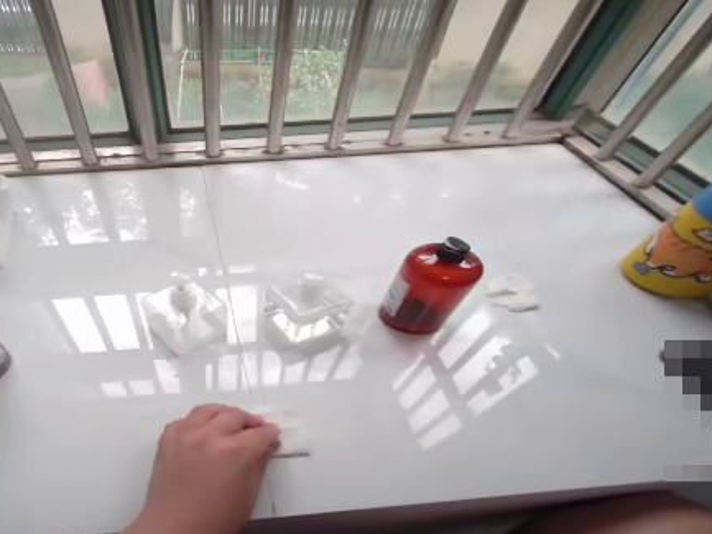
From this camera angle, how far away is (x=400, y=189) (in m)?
0.928

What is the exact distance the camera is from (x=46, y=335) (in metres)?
1.534

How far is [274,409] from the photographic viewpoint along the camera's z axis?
0.471 meters

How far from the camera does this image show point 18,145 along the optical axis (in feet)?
2.220

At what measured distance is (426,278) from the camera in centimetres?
53.1

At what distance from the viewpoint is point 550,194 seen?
3.074 ft

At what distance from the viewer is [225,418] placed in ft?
1.324
